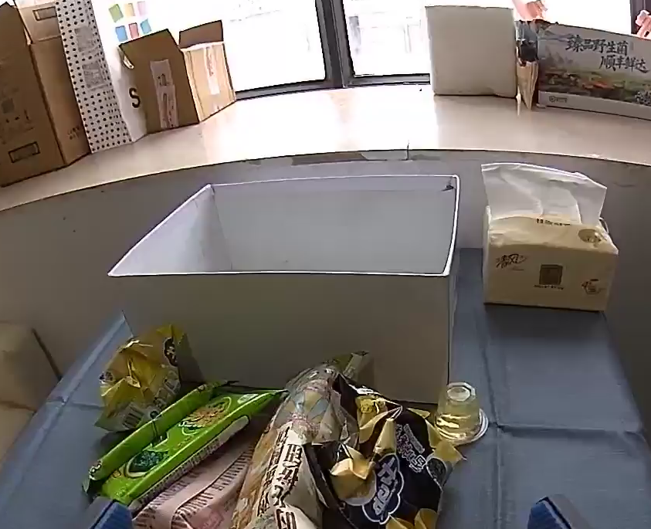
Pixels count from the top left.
### Which of the dark chip bag seen at <390, 473> and the spot at <512, 382> is at the greater distance from the camera?
spot at <512, 382>

### The spot at <161, 194> or the spot at <568, 320>: which one is farther away from the camera?
spot at <161, 194>

### In three-dimensional space, how far apart are the dark chip bag seen at <390, 473> and the spot at <161, 194>? Measure in meters. No need to be exact. Number only.
0.53

### The spot at <378, 123> is how far from the camera? Measure in meters. No need to be exact. Number only.
0.69

### From this vantage point, how far off is the spot at <535, 418>? Measure in meters. No need to be exact. Number only.
0.34

### Figure out whether the spot at <492, 489> or the spot at <505, 366> is nearer the camera.
spot at <492, 489>

